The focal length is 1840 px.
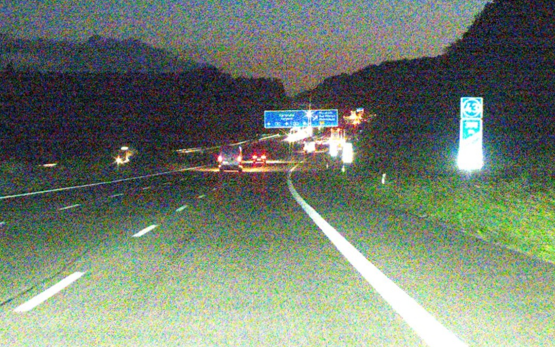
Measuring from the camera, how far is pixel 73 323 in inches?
681

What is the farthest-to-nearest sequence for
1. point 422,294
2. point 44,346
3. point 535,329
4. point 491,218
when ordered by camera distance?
point 491,218 > point 422,294 > point 535,329 > point 44,346

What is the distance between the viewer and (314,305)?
20.0 meters

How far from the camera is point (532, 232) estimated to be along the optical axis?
33.2 meters

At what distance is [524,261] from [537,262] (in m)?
0.20

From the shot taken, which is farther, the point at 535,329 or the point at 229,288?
the point at 229,288

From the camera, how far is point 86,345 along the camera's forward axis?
1530 cm

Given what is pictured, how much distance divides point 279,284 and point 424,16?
34.8 m

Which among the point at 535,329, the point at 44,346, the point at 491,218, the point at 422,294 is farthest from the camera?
the point at 491,218

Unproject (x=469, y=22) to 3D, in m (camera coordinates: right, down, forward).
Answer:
(5.98, -4.65, 57.17)

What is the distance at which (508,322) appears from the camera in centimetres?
1799

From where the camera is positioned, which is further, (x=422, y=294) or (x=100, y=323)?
(x=422, y=294)

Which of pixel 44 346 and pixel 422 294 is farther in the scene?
pixel 422 294

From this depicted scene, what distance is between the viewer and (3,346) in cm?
1525

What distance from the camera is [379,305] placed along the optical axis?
785 inches

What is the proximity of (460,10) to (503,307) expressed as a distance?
38.2 meters

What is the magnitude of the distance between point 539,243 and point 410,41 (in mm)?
26388

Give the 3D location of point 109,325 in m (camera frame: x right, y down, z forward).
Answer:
(-1.59, 1.42, 17.38)

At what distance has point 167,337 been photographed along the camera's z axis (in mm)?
16172

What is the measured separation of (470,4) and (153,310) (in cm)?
3937

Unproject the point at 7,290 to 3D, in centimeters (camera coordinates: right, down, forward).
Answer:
(-320, 138, 2183)

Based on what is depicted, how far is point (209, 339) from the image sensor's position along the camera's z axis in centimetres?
1603

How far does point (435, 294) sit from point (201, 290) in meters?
2.79
